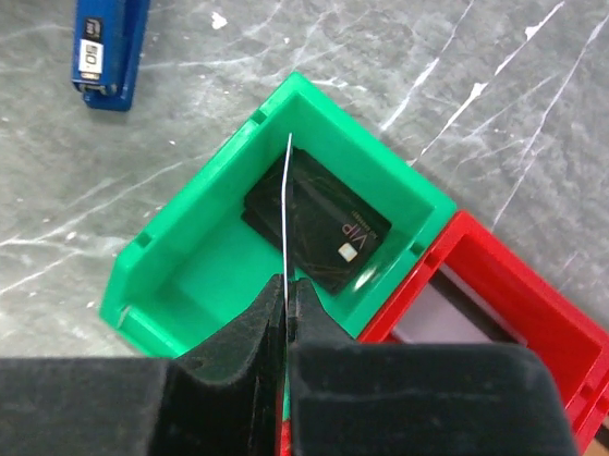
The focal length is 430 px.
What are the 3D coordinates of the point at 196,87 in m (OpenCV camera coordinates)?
(-0.079, -0.103, 0.316)

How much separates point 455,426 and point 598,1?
1.496ft

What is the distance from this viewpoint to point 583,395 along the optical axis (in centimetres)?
22.9

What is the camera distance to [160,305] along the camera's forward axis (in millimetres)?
281

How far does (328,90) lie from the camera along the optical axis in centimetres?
32.5

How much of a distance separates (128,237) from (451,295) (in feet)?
0.74

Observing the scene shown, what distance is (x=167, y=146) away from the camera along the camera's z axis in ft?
1.01

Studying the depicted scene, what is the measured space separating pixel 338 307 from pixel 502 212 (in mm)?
148

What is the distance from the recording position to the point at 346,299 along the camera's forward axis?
0.920 ft

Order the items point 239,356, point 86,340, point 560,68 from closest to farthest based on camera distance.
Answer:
point 239,356
point 86,340
point 560,68

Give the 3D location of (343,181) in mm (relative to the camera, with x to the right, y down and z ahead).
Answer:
(28, -33, 302)

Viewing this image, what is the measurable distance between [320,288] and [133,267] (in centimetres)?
12.9

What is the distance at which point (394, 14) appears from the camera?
0.34 m

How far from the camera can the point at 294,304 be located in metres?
0.12

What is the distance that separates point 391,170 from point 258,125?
0.08m

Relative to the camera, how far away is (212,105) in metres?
0.32

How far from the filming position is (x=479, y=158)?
32.8 cm

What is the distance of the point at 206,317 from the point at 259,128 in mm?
136

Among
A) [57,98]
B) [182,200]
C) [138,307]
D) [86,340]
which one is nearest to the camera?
[182,200]

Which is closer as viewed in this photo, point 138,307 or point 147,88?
point 138,307

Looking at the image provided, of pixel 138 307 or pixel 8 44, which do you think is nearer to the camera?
pixel 138 307

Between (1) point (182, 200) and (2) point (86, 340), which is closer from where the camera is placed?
(1) point (182, 200)

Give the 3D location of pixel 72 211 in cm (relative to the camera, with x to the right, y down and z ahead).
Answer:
(-16.0, -1.1, 29.5)
